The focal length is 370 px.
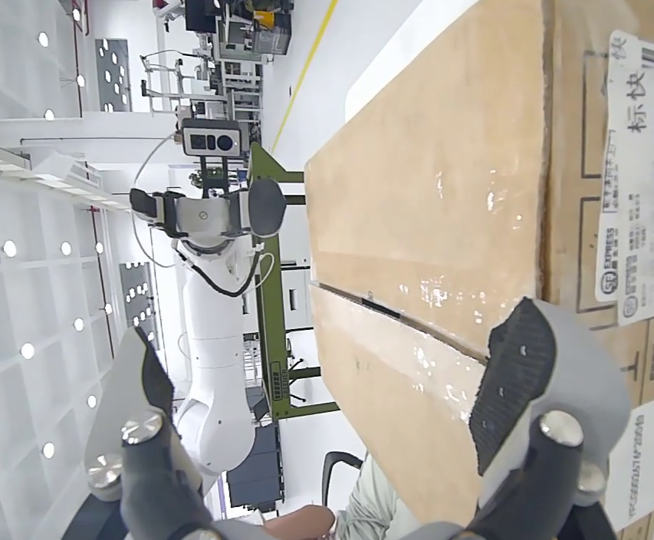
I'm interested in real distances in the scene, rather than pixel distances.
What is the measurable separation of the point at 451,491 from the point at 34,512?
6710 millimetres

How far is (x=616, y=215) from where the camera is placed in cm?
9.9

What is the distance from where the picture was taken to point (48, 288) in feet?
18.844

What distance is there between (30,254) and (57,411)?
2.389 m

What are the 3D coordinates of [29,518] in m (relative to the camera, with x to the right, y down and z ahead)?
(-3.938, 3.223, 4.413)

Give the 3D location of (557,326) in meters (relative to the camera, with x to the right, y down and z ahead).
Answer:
(0.054, 0.013, 0.081)

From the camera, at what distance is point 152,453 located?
0.238 ft

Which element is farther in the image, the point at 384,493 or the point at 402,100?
the point at 384,493

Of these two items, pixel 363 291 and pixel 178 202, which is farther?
pixel 178 202

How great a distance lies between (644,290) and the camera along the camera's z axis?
10.4 centimetres

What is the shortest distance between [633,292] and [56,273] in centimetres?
731.7

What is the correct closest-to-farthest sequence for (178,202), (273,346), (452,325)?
(452,325) → (178,202) → (273,346)

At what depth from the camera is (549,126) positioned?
9.3 centimetres

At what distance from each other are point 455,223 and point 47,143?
22.073 feet

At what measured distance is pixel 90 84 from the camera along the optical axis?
19.791 ft

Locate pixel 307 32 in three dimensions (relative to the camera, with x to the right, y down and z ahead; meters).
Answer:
(-0.183, -2.076, 3.356)

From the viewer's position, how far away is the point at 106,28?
5.921 m

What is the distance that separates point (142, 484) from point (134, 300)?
7649 millimetres

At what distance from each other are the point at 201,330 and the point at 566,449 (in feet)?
1.692

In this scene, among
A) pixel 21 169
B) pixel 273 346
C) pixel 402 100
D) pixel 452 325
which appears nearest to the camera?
pixel 452 325

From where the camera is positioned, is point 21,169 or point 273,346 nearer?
point 273,346

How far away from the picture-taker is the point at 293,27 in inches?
152.26

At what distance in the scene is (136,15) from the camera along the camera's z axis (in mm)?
5907
